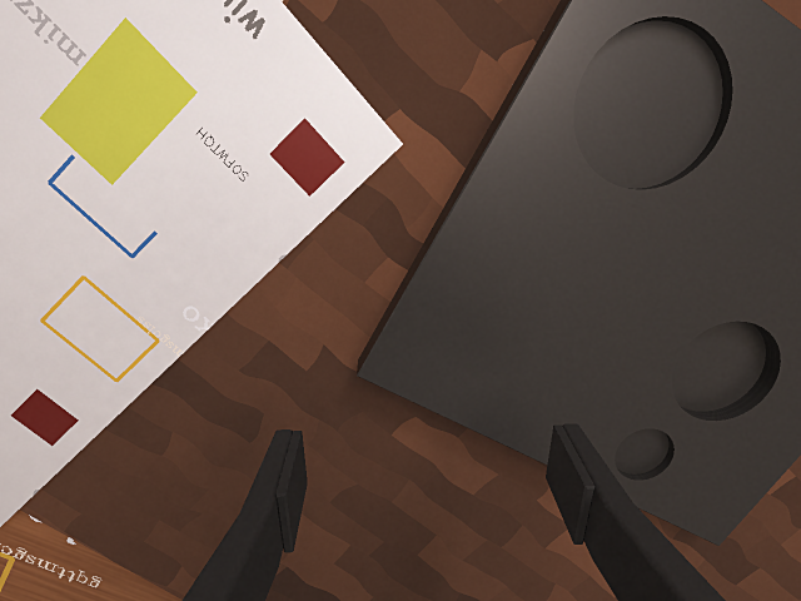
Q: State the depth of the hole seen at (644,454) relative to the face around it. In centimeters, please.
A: 0.3
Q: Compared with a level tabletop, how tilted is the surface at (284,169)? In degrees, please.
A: 0
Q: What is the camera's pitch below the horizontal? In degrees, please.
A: 73
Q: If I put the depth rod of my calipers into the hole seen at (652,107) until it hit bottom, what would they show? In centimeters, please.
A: 0.4
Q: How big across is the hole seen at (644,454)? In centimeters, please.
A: 2.2
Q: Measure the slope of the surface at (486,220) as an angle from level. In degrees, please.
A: 0
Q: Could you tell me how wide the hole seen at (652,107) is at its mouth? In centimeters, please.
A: 4.8
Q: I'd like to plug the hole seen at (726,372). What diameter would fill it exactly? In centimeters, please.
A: 3.9
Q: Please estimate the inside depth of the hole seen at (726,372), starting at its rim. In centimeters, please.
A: 0.7
